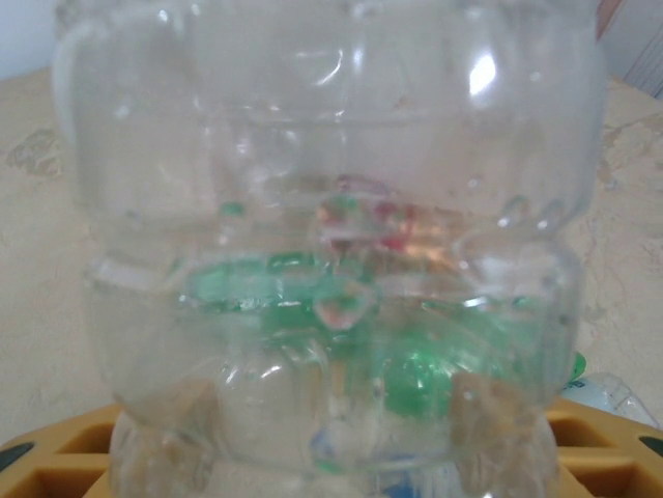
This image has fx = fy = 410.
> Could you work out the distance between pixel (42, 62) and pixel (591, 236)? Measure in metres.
0.648 m
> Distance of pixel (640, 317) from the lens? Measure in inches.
12.6 in
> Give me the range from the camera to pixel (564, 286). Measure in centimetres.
33.4 cm
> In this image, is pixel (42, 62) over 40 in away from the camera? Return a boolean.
false
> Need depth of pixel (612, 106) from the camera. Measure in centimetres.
47.5 cm
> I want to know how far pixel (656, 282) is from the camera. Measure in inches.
13.3 in
